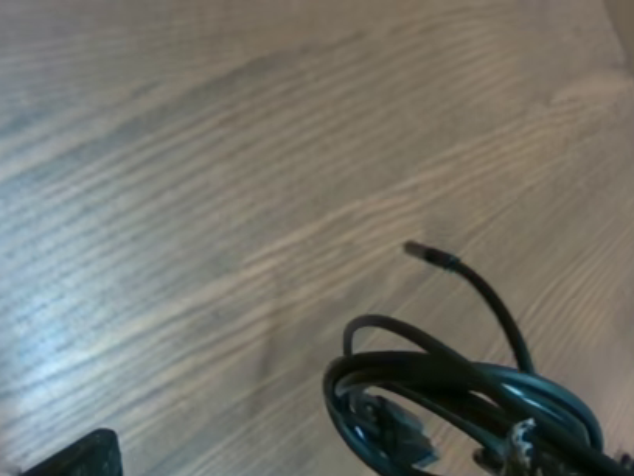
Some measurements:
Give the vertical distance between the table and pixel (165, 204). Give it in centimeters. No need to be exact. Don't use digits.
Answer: Zero centimetres
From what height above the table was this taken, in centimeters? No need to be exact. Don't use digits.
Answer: Twenty-eight centimetres
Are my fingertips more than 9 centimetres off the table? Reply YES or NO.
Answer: YES
